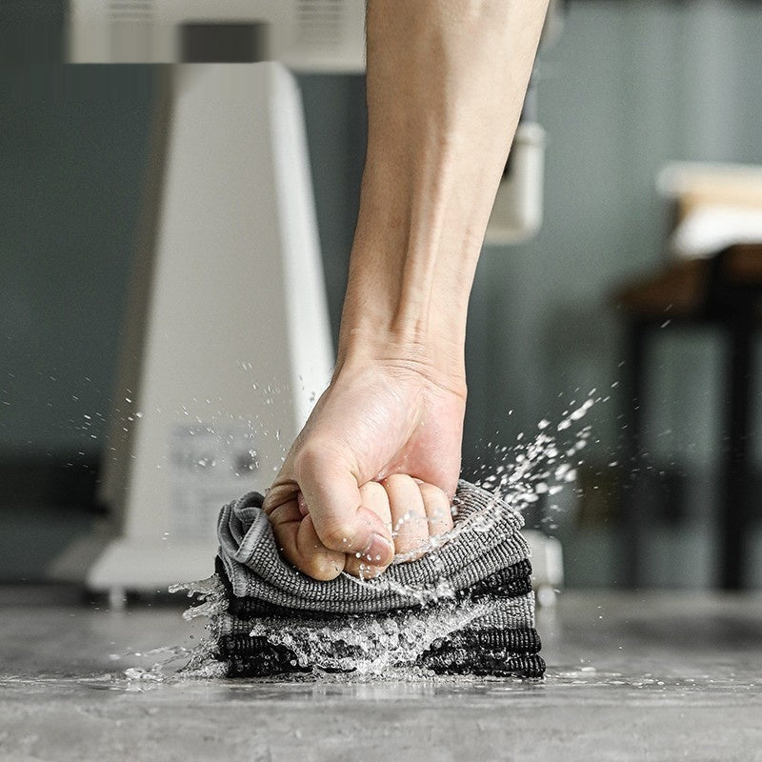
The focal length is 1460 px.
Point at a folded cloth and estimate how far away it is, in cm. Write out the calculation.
Pixel: (382, 610)
Endpoints: (210, 612), (533, 598)
Span in the image = sqrt((533 - 210)**2 + (612 - 598)**2) = 323 px
Physical span ~ 15.5 cm
Depth = focal length * physical span / span in the image = 1460 * 15.5 / 323 = 70.1 cm
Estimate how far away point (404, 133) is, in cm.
79.7
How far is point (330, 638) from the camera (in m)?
0.696
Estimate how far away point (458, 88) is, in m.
0.795
